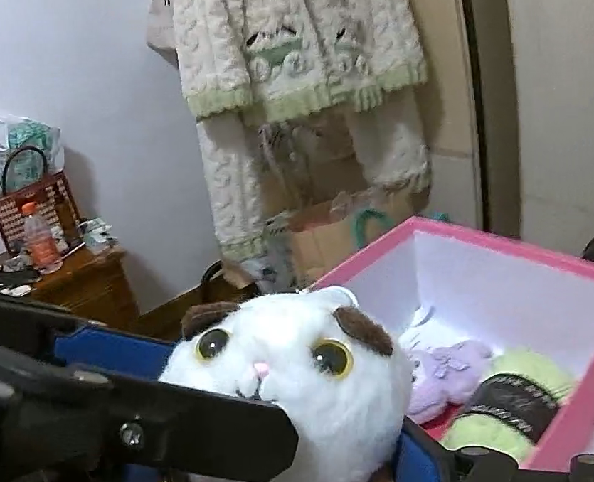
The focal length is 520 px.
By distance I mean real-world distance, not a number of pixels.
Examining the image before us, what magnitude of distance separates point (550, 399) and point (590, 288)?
102 mm

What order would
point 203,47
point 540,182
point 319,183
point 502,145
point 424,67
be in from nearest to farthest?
point 203,47 < point 540,182 < point 424,67 < point 502,145 < point 319,183

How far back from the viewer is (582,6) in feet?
2.705

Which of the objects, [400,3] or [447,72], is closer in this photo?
[400,3]

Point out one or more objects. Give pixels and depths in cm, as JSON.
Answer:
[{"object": "pink box", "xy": [588, 384], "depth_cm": 27.0}]

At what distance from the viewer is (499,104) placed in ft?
3.966

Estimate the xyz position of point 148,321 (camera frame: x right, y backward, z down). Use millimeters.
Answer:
(-496, -1714, 264)

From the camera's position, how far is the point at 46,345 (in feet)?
0.545

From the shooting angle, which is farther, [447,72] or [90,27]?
[90,27]

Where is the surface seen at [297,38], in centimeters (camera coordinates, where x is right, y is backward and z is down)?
(0.4, -103.0, -41.6)

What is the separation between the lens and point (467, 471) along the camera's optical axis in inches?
3.86

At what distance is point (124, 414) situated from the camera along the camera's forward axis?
3.64 inches

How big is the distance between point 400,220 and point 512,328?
2.967ft

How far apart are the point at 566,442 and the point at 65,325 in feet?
0.897

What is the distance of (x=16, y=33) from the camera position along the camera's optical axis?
49.20 inches

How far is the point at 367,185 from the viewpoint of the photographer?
58.37 inches

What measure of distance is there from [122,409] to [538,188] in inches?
44.34

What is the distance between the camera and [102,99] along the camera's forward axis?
1.453 m
